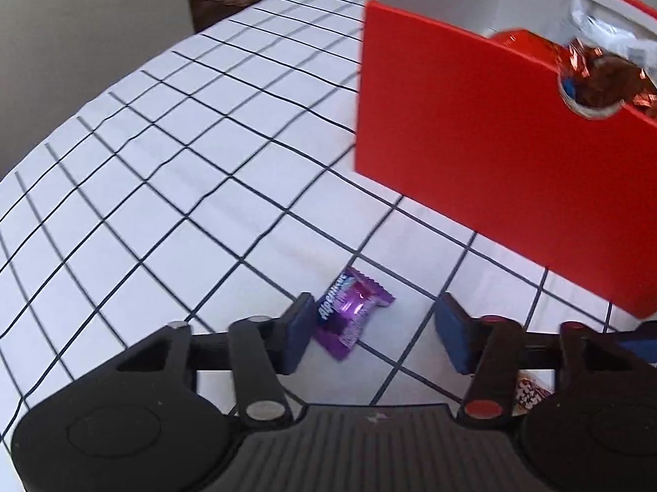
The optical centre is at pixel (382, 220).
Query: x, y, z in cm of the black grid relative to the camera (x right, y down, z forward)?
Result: (-3.6, 1.2, 18.6)
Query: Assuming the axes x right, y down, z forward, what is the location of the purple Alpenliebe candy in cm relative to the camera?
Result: (-1.3, 4.2, 16.1)
